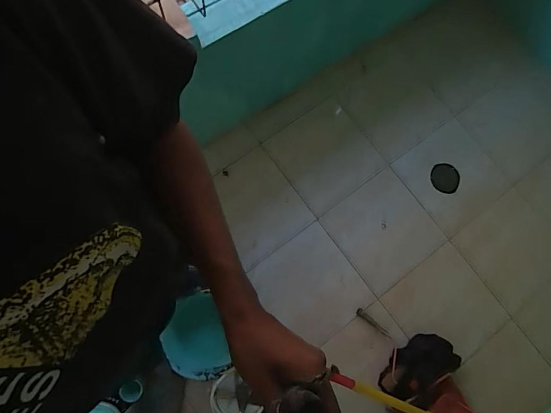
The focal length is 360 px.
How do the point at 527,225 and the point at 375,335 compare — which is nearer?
the point at 375,335

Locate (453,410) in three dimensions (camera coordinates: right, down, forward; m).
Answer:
(0.632, 0.727, 1.278)

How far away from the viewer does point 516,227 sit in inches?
60.45

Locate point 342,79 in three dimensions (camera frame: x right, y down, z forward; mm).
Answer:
(307, -579, 1642)

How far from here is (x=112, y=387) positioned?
3.953 ft

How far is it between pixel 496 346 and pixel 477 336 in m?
0.072

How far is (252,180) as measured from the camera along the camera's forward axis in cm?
148.2

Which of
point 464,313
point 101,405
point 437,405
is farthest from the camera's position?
point 464,313

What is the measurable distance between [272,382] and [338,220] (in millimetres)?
1206

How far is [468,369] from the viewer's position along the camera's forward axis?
1.353m

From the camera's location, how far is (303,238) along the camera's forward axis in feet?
4.863

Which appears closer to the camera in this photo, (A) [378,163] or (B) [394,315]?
(B) [394,315]

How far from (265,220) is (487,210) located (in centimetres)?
95.7

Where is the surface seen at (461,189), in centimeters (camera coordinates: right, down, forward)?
(80.7, -7.5, 155.6)

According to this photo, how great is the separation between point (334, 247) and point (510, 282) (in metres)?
0.751

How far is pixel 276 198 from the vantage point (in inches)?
58.68

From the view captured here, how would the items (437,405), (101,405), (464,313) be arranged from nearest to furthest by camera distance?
(101,405), (437,405), (464,313)

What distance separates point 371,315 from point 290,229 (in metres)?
0.465

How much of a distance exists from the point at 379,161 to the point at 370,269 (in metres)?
0.469

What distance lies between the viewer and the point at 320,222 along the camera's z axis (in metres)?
1.489

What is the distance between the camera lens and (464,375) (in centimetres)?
133.9

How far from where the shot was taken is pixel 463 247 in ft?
4.951
